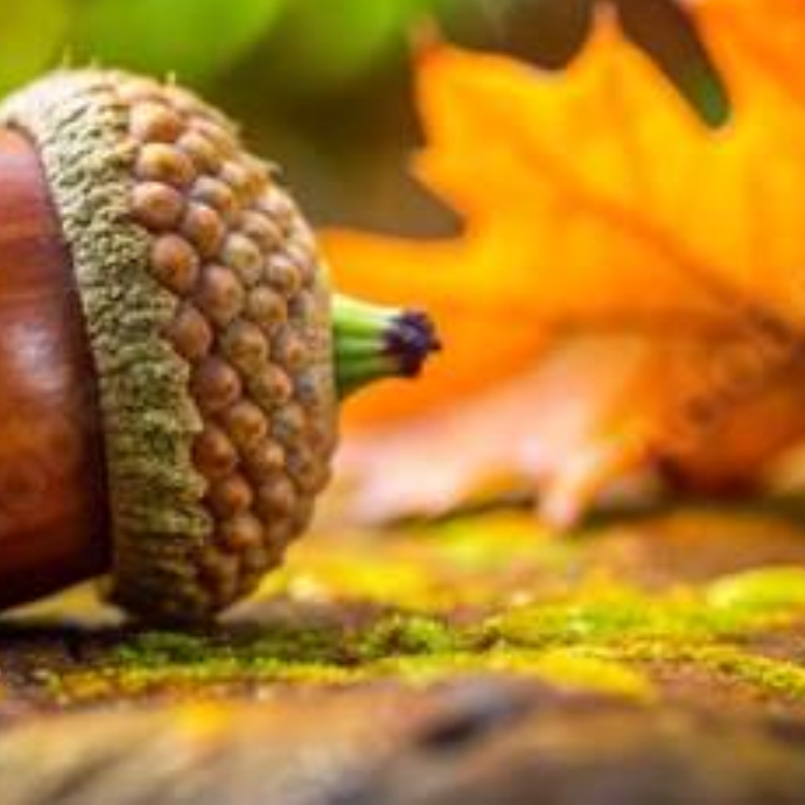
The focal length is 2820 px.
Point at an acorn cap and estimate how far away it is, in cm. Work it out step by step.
Pixel: (187, 330)
Edge pixels: (131, 78), (243, 589)
Size in the image = sqrt((243 - 131)**2 + (589 - 78)**2) = 523 px
Actual size ~ 1.9 cm
Distance from the camera = focal length * actual size / size in the image = 2820 * 1.9 / 523 = 10.2 cm
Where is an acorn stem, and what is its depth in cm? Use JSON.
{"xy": [376, 341], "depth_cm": 10.7}
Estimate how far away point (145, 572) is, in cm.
10.2
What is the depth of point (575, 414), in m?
0.132
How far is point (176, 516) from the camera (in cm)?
10.1
